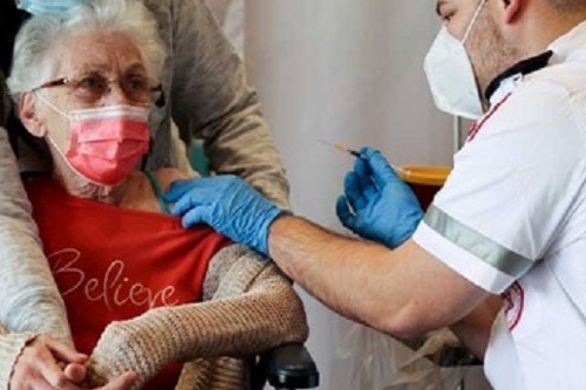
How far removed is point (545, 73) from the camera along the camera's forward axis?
2.05 metres

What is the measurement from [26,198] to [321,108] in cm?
101

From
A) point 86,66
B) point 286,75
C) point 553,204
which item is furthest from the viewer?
point 286,75

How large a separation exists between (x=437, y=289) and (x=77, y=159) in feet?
2.06

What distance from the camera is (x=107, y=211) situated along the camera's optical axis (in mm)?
2481

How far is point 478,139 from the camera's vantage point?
2026 mm

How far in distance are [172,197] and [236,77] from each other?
0.27 meters

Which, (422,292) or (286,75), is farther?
(286,75)

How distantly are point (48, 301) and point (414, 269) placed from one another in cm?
52

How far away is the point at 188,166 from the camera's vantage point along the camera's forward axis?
9.03 feet

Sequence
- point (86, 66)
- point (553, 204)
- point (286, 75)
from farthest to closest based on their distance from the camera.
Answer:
1. point (286, 75)
2. point (86, 66)
3. point (553, 204)

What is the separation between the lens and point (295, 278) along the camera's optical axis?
7.66 ft

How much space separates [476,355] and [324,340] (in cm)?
94

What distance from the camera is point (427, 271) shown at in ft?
6.73

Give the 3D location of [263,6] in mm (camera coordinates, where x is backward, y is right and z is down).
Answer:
(-3342, -58, -366)

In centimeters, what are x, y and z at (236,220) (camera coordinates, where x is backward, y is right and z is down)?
(-239, -8, 4)

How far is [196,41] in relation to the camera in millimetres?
2604

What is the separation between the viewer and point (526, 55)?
221 centimetres

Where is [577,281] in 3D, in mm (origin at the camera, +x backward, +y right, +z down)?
(-2000, 330, 101)

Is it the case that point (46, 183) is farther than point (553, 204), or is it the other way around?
point (46, 183)

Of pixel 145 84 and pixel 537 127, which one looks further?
pixel 145 84

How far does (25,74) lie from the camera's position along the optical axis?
2.44 m

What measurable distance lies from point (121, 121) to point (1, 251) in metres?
0.25
